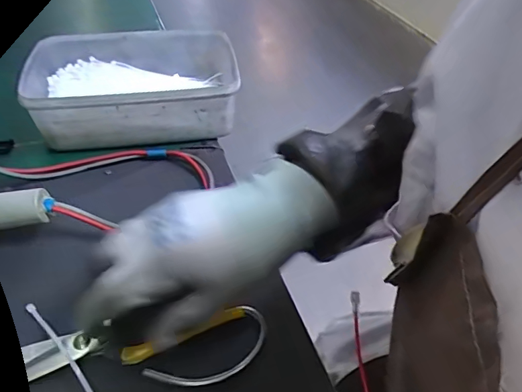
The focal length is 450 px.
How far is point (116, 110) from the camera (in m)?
0.491
